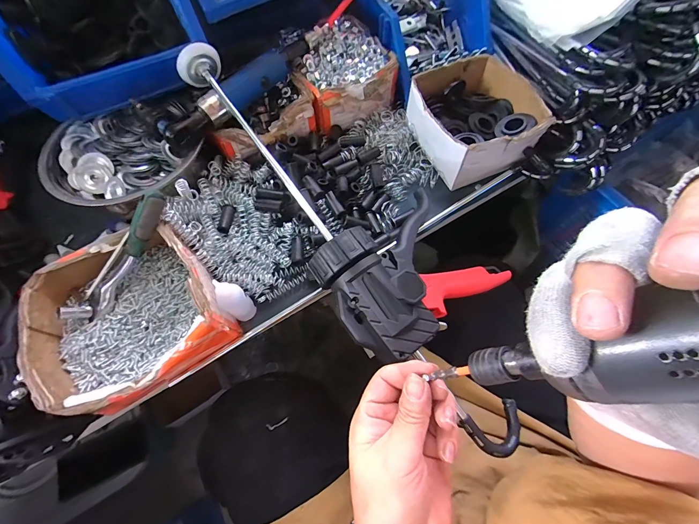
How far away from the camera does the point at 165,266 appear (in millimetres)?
344

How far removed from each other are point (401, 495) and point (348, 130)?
426 millimetres

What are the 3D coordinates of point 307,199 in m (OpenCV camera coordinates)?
(-0.051, -0.077, 0.381)

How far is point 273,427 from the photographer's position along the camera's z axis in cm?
37.6

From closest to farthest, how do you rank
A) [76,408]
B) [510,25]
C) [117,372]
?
1. [76,408]
2. [117,372]
3. [510,25]

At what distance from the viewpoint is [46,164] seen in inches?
14.32

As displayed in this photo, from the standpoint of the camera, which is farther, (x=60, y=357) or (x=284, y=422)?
(x=284, y=422)

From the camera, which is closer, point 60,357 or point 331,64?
point 60,357

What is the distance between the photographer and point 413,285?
290 millimetres

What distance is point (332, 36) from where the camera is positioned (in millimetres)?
445

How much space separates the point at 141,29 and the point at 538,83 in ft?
1.620

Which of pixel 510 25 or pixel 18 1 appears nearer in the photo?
pixel 18 1

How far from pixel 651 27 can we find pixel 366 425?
1.591 feet

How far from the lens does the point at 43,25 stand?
1.100 ft

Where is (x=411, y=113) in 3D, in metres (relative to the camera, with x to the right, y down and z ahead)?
(0.086, -0.206, 0.432)

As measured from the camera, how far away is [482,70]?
439 mm

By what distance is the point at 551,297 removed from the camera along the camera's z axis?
0.127 metres

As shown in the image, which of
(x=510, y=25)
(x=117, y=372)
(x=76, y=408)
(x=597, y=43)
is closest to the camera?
(x=76, y=408)

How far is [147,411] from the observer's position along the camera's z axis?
2.154 feet

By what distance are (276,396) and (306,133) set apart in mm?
361

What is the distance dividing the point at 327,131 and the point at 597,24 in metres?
0.324

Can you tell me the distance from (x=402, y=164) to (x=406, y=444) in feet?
1.122

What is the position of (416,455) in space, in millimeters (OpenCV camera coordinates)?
(43, 125, 201)
